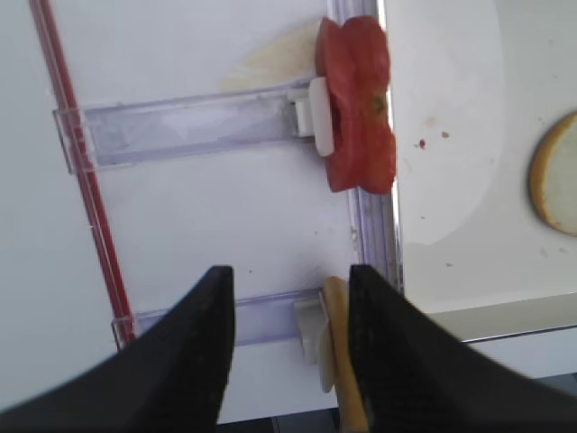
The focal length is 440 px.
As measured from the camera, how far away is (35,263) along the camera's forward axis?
283mm

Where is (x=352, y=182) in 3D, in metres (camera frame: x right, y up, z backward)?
(0.033, 0.007, -0.234)

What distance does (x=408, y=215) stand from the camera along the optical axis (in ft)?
0.954

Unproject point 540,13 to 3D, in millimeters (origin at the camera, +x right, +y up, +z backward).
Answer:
(148, 107, -262)

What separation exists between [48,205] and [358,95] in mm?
199

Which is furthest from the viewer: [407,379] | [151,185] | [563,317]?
[563,317]

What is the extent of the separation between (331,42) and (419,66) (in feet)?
0.249

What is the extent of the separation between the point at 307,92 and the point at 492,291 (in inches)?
7.75

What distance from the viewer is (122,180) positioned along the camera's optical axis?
0.895ft

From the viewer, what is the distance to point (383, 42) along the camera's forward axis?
20.7 cm

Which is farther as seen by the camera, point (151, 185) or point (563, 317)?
point (563, 317)

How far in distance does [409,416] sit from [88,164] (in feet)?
0.818

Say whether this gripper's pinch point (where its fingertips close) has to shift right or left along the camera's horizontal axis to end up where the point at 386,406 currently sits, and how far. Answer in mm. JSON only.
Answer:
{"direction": "right", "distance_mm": 17}

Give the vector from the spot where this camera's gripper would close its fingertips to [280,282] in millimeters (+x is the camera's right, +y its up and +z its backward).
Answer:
(-7, -31, -179)

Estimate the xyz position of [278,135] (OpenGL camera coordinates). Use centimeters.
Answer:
(-0.7, 3.7, -27.2)

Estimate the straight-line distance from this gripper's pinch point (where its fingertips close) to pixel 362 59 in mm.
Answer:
133

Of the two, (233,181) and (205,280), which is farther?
(233,181)

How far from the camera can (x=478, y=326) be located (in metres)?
0.301

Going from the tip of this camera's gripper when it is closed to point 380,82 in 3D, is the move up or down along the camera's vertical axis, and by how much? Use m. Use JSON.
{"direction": "up", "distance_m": 0.082}

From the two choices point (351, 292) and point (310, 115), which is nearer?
point (351, 292)

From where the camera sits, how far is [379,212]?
0.953 ft

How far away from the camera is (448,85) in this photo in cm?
27.0

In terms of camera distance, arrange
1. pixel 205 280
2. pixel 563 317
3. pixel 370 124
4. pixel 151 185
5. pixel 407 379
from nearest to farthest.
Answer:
pixel 407 379 < pixel 205 280 < pixel 370 124 < pixel 151 185 < pixel 563 317

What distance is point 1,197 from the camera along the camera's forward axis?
270 mm

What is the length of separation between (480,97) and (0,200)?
29.9 cm

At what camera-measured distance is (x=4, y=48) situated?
248 millimetres

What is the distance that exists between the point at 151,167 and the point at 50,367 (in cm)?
15.9
